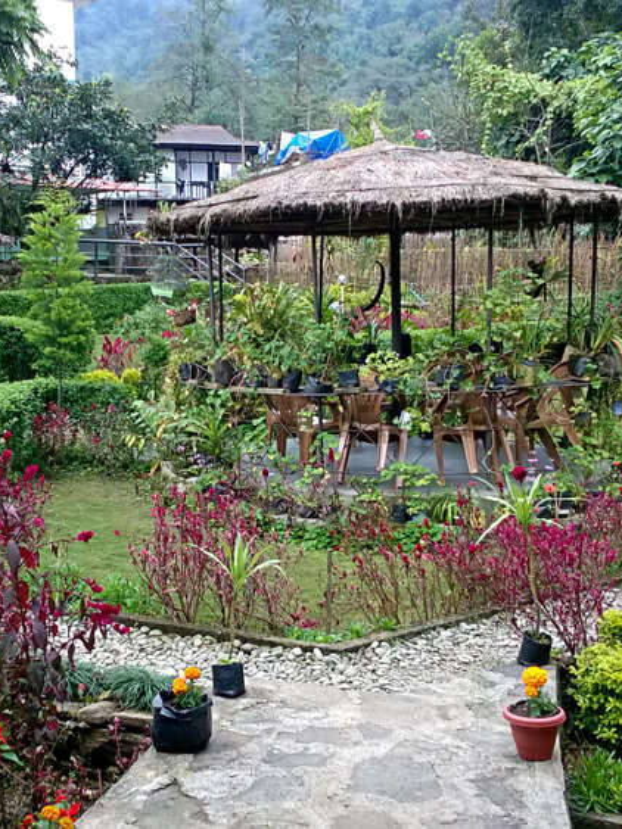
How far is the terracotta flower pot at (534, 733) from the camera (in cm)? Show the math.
Edge pixels: (503, 717), (566, 717)
True span ≈ 24.0 cm
Span in the image = 566 - 503 = 63 px
Focal length ≈ 970 px
Distance = focal length · true span / span in the image = 970 · 24.0 / 63 = 369.5 cm
